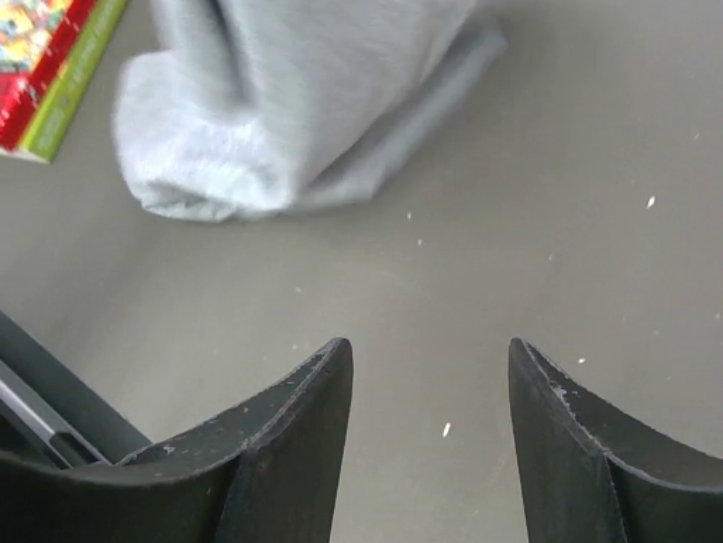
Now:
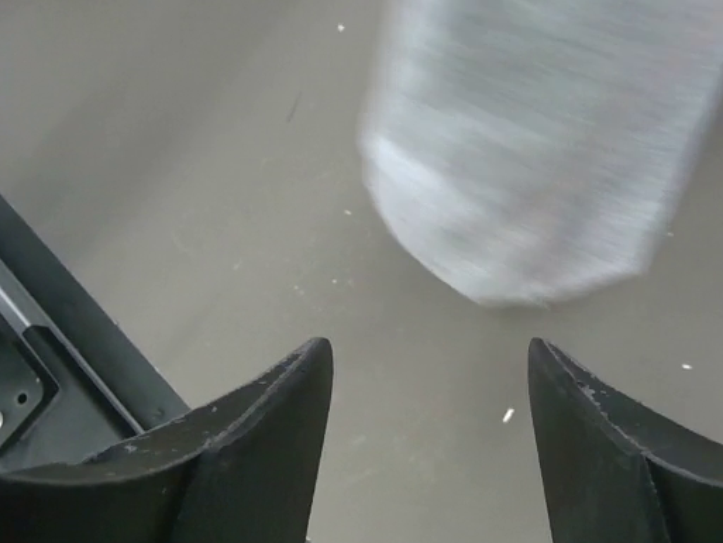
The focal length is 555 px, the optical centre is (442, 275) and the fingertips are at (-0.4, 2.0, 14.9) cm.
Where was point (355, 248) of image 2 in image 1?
[308, 317]
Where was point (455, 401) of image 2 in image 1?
[405, 426]
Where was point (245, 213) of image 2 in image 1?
[218, 308]
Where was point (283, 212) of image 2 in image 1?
[248, 300]
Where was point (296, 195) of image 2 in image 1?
[257, 284]
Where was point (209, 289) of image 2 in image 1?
[195, 374]
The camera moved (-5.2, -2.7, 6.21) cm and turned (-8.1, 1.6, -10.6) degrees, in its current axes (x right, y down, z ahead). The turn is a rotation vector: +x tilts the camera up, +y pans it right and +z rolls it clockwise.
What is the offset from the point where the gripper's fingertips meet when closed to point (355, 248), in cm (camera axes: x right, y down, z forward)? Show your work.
In image 1: (308, 317)
Lens distortion: small
Corrected for the turn = (308, 317) rotated by (8.1, -1.6, 10.6) degrees = (293, 212)
Parallax in x = 293 - 355 = -62 px
Pixels from centre = 293 - 442 = -149 px
Depth = (focal length * move right - pixels from centre * move ahead) / parallax = (555 * (-5.2) - (-149) * 6.21) / (-62) = (-2886 - (-925.29)) / (-62) = -1960.71 / (-62) = 31.6 cm
Right of the camera = (x - centre x) * depth / focal length = (355 - 442) * 31.6 / 555 = -5.0 cm
Down from the camera = (y - centre y) * depth / focal length = (248 - 275) * 31.6 / 555 = -1.5 cm
Offset = (right, down, depth) - fingertips = (-5.0, -1.5, 31.6) - (-0.4, 2.0, 14.9) = (-4.6, -3.5, 16.7) cm
Between the fingers? no
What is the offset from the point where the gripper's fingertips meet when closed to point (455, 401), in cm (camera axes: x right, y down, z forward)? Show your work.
In image 1: (405, 426)
Lens distortion: small
Corrected for the turn = (405, 426) rotated by (8.1, -1.6, 10.6) degrees = (371, 335)
Parallax in x = 371 - 455 = -84 px
Pixels from centre = 371 - 442 = -71 px
Depth = (focal length * move right - pixels from centre * move ahead) / parallax = (555 * (-5.2) - (-71) * 6.21) / (-84) = (-2886 - (-440.91)) / (-84) = -2445.09 / (-84) = 29.1 cm
Right of the camera = (x - centre x) * depth / focal length = (455 - 442) * 29.1 / 555 = 0.7 cm
Down from the camera = (y - centre y) * depth / focal length = (401 - 275) * 29.1 / 555 = 6.6 cm
Offset = (right, down, depth) - fingertips = (0.7, 6.6, 29.1) - (-0.4, 2.0, 14.9) = (1.1, 4.6, 14.2) cm
Between the fingers? no
